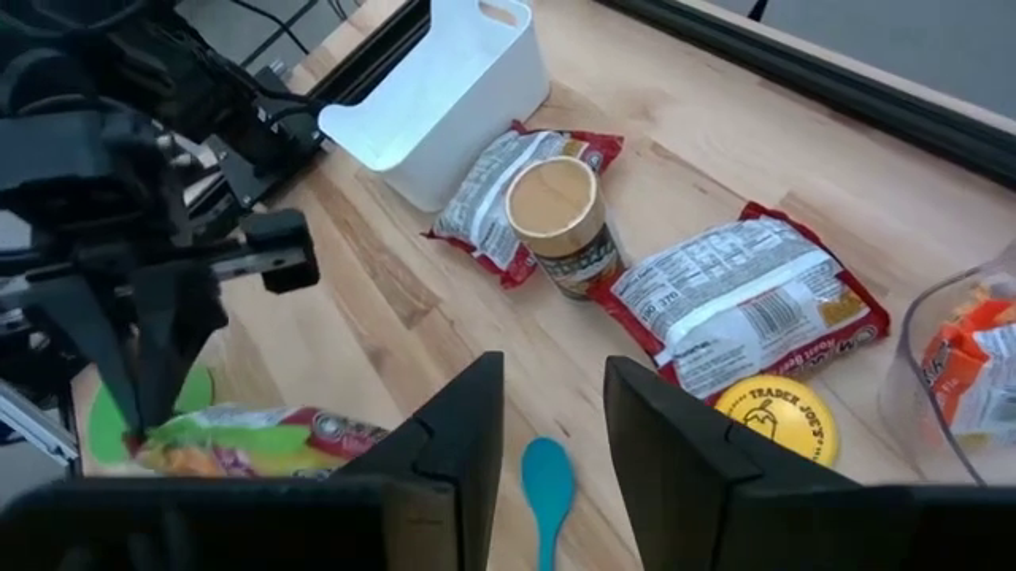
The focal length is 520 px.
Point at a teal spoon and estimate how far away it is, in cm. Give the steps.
Pixel: (545, 486)
Edges: (527, 503), (572, 503)
Span in the image = 572 - 527 = 45 px
Real span ≈ 3.0 cm
Distance from the camera = focal length * real span / span in the image = 520 * 3.0 / 45 = 34.7 cm
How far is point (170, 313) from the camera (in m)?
0.247
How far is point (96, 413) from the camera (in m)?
0.496
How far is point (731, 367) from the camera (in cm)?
29.2
